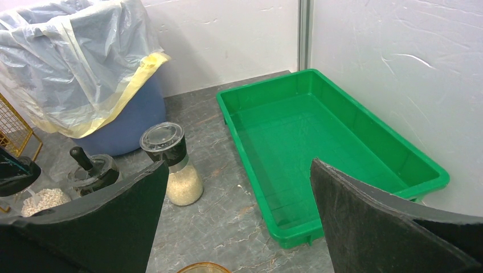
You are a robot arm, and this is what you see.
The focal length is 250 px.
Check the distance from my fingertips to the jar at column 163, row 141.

210 millimetres.

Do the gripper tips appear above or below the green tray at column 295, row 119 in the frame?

Below.

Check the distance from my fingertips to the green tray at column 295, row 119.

413 millimetres.

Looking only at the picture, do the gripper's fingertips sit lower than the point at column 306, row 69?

Yes.

